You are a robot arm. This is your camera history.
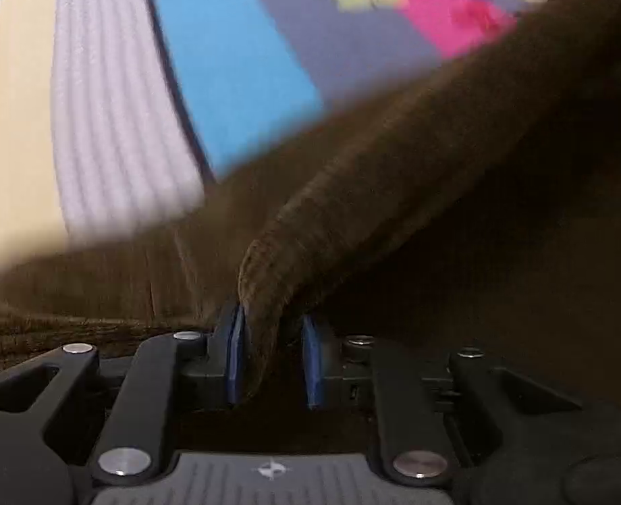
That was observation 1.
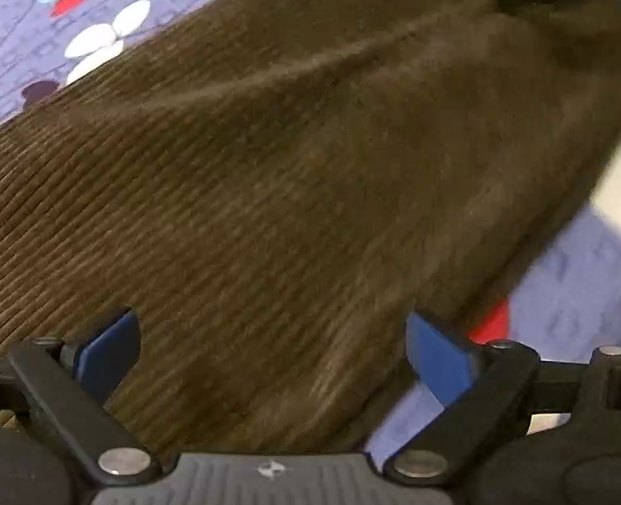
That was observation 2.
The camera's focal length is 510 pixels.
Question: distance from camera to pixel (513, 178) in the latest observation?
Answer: 21.7 centimetres.

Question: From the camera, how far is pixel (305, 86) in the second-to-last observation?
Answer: 36.4 centimetres.

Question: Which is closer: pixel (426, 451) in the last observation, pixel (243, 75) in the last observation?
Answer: Pixel (426, 451) in the last observation.

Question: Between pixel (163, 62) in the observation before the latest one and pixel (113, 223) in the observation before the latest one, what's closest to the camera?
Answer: Pixel (113, 223) in the observation before the latest one.

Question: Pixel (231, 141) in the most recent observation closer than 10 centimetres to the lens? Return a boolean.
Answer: False

